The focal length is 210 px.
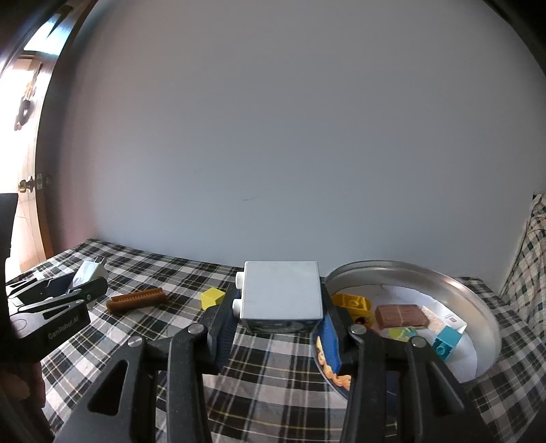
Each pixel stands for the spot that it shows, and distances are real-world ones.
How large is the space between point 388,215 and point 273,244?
0.229m

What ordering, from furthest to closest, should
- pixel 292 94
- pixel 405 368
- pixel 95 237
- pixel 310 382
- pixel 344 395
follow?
1. pixel 95 237
2. pixel 292 94
3. pixel 310 382
4. pixel 344 395
5. pixel 405 368

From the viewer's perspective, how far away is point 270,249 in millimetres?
404

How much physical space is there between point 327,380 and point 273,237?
272 mm

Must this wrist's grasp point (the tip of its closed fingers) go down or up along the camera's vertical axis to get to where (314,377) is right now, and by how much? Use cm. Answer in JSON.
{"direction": "down", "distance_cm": 11.4}

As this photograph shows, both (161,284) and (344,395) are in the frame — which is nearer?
(344,395)

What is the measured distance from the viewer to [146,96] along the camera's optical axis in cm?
34.7

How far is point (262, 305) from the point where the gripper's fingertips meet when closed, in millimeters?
38

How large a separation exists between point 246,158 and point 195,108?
16.2 centimetres

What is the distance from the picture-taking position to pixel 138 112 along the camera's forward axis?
361 mm

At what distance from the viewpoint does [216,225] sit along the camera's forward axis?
40.6 cm

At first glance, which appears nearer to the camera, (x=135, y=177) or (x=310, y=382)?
(x=310, y=382)

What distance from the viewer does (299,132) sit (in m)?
0.337

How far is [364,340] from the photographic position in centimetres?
6.7

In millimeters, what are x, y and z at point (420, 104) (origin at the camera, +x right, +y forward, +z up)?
(285, 276, 256)

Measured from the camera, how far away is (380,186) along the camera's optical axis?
34.3cm

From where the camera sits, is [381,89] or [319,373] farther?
[381,89]

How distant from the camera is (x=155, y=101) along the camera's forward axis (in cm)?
34.9

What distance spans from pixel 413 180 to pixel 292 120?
25.3cm

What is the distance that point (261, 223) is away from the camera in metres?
0.393

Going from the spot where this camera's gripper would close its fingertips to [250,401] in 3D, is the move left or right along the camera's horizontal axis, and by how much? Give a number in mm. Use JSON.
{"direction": "left", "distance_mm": 24}

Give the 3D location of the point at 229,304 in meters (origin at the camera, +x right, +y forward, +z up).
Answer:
(-0.022, 0.095, -0.034)

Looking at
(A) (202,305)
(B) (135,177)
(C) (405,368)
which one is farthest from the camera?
(B) (135,177)

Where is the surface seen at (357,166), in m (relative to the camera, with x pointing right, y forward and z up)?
(0.147, 0.339, 0.121)

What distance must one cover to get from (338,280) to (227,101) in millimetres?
372

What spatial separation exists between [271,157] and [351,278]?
246mm

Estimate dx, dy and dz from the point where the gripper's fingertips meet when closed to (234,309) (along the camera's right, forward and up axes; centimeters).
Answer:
(-2.0, -3.5, 0.1)
